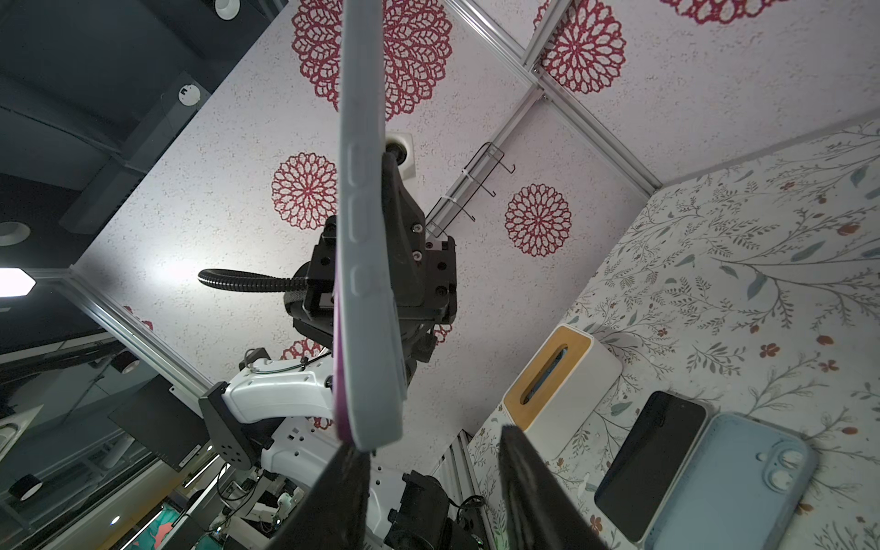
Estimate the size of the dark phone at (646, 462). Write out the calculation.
True size ~ 14.7 cm
Endpoints: (614, 524), (681, 399)
Size in pixels = sqrt((681 - 614)**2 + (524 - 399)**2) = 142 px
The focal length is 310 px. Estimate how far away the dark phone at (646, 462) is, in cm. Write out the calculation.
Distance from the camera = focal length * true size / size in pixels = 310 * 14.7 / 142 = 32.1 cm
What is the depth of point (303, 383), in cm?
34.1
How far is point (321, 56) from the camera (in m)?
0.73
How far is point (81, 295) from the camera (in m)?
0.67
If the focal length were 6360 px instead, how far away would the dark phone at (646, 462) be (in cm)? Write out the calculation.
Distance from the camera = focal length * true size / size in pixels = 6360 * 14.7 / 142 = 658.4 cm
